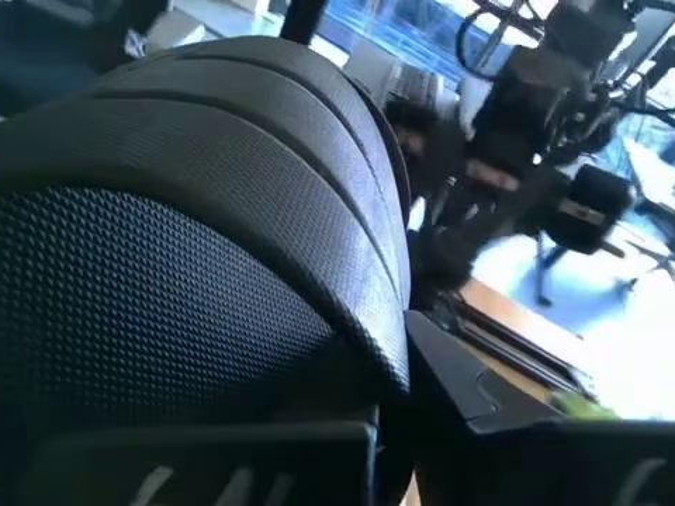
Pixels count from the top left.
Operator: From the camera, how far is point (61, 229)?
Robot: 0.070 metres
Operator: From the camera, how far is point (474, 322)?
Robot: 0.859 metres
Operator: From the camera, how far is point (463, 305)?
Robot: 0.873 metres
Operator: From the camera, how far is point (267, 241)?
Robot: 0.065 metres
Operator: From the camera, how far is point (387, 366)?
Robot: 0.072 metres
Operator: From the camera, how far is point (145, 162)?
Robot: 0.065 metres
